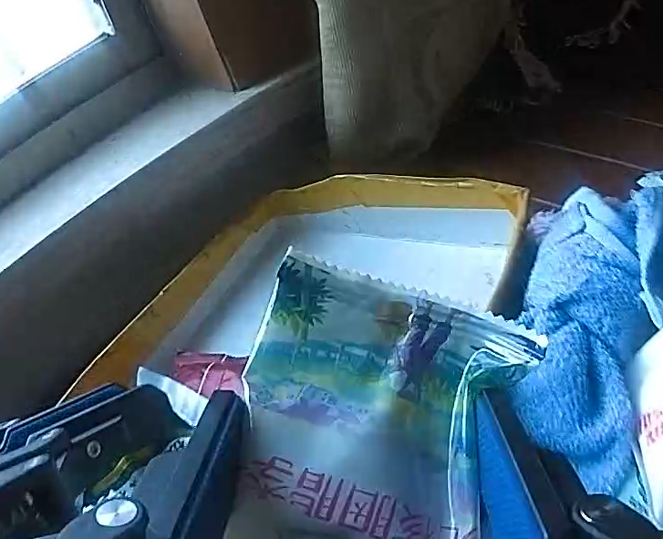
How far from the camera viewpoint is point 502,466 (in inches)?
3.58

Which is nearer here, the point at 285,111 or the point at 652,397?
the point at 652,397

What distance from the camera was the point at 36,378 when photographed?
0.32m

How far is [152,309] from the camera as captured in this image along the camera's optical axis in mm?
309

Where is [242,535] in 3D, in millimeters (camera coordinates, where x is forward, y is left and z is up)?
(100, 18, -52)

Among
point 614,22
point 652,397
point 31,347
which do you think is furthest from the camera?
point 614,22

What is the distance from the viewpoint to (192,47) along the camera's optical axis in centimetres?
37.7

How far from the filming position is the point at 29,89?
1.236 ft

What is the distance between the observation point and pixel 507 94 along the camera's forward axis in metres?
0.44

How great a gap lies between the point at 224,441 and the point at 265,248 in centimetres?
27.6

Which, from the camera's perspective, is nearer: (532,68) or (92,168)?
(92,168)

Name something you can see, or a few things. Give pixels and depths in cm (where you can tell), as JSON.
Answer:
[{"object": "blue towel", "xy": [590, 336], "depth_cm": 20.5}, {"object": "flat white snack packet", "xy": [362, 463]}]

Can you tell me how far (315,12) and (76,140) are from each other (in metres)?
0.21

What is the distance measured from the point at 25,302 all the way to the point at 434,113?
0.29m

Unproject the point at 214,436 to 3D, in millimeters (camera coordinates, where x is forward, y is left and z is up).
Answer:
(97, 21, -30)

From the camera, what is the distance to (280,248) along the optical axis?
1.197 feet

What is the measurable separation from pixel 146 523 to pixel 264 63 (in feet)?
1.16

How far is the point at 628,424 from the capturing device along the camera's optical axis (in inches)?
7.26
